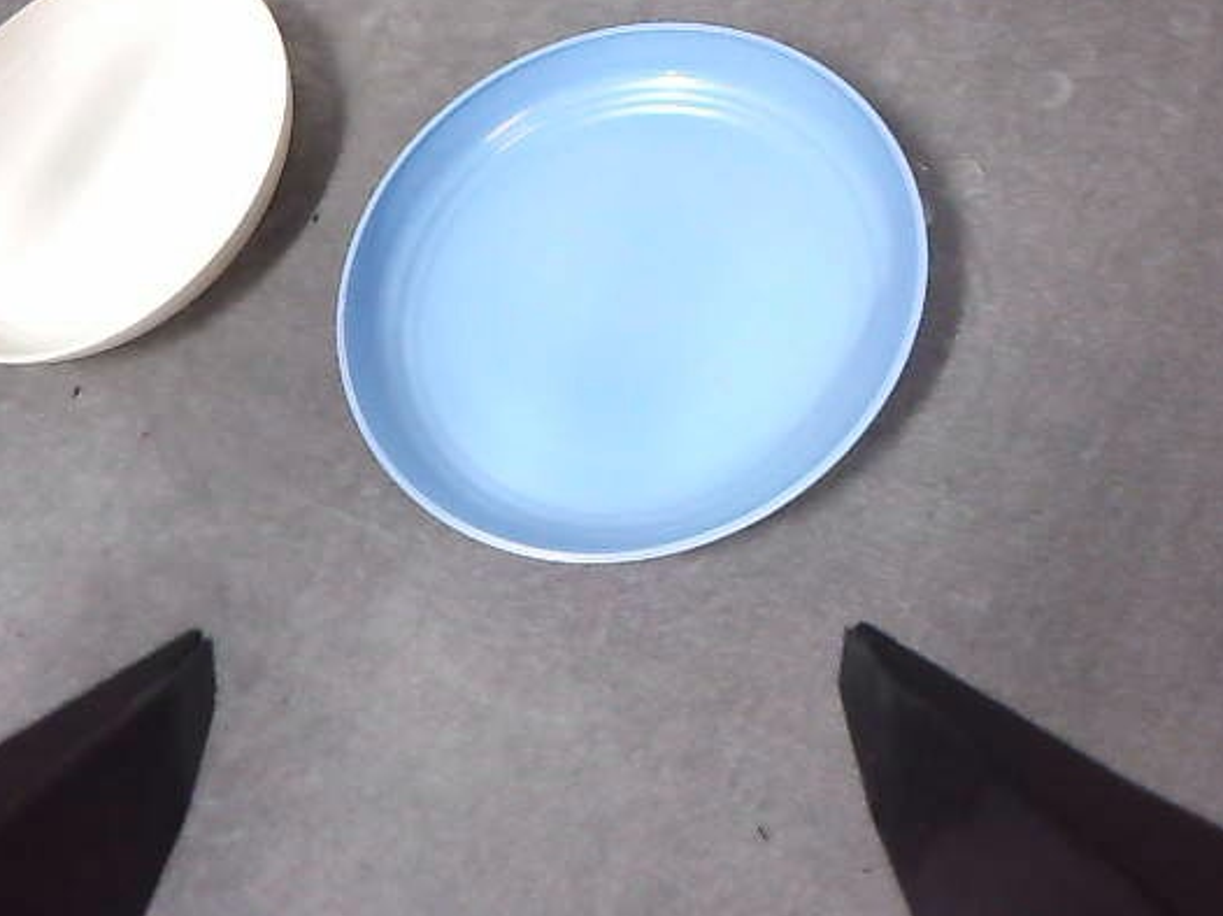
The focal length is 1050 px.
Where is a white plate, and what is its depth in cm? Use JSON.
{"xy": [94, 163], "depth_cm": 47.3}
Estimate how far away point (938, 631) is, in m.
0.305
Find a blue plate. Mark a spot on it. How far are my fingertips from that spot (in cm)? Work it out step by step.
Where the fingertips would meet: at (536, 662), depth: about 12.3 cm
Blue plate: at (631, 296), depth: about 36.8 cm
Ahead = object depth - fingertip depth = 36.8 - 12.3 = 24.5 cm
Right of the fingertips: about 3.5 cm
Down from the fingertips: about -7.0 cm
Distance = sqrt(ahead^2 + right^2 + down^2) = sqrt(24.5^2 + 3.5^2 + (-7.0)^2) = 25.7 cm
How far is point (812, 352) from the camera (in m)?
0.340
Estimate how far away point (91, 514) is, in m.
0.408
